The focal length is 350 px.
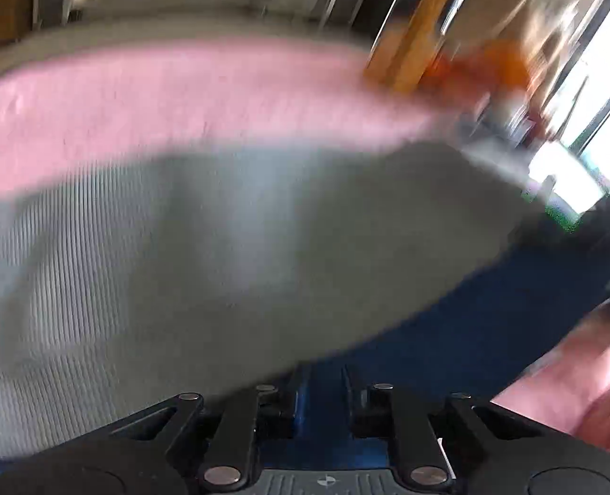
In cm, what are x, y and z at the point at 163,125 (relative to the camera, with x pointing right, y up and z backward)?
(-13.4, 11.8, -30.6)

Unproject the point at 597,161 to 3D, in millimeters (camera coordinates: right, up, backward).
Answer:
(2248, 765, -2030)

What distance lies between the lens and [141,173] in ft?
0.645

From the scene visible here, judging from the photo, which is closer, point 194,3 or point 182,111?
point 182,111

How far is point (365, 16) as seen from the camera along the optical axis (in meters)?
2.017

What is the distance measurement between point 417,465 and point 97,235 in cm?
18.1

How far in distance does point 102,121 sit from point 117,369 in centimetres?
25.9

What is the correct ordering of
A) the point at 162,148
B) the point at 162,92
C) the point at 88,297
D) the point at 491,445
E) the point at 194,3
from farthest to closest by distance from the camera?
the point at 194,3 → the point at 162,92 → the point at 162,148 → the point at 88,297 → the point at 491,445

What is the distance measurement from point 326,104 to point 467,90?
0.861ft

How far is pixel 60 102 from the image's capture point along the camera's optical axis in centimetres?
29.9

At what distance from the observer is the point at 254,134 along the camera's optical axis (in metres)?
0.331

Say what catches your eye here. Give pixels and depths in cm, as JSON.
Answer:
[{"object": "pink blanket", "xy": [159, 97], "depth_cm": 33.7}]

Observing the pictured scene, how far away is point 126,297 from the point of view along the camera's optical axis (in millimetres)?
156

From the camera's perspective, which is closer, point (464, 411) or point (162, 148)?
point (464, 411)

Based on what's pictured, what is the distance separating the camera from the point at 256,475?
5.7 cm

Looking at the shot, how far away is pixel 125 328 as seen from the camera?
0.148 m

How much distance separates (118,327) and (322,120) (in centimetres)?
32.1

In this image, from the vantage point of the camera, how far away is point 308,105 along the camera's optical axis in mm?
407
